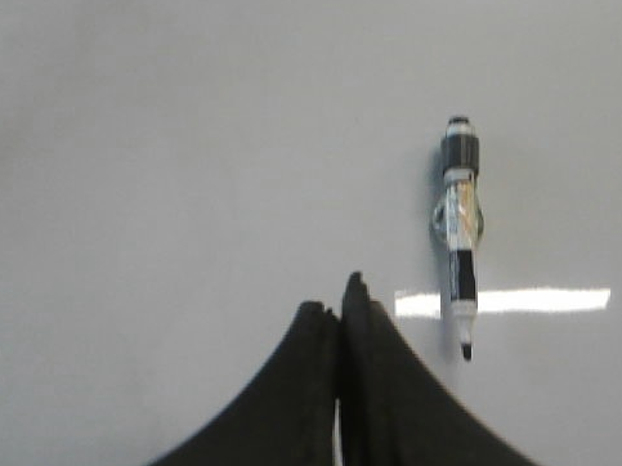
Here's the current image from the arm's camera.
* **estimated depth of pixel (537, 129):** 38.6 cm.
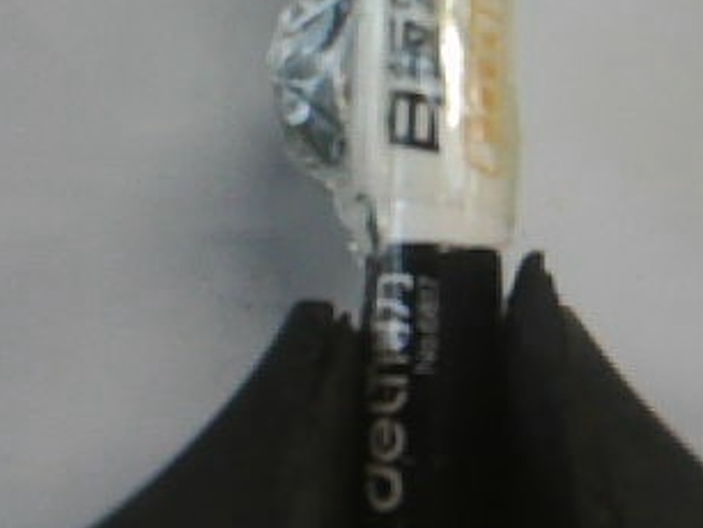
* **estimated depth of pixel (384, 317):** 11.7 cm.
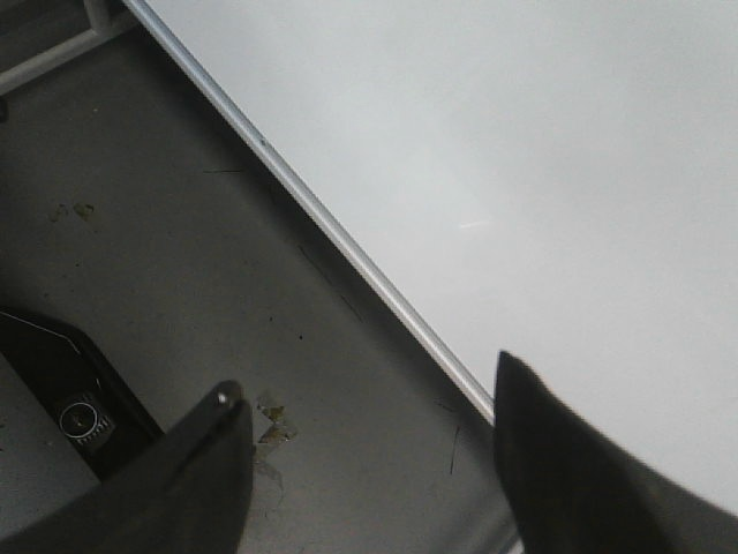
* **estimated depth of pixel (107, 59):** 115.6 cm.
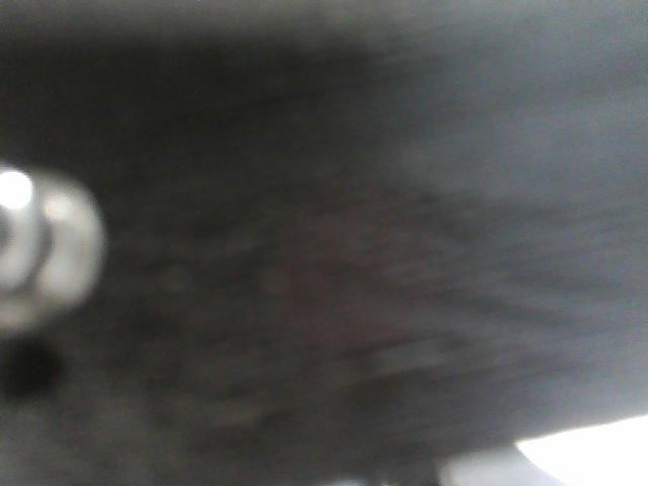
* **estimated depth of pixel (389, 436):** 7.1 cm.
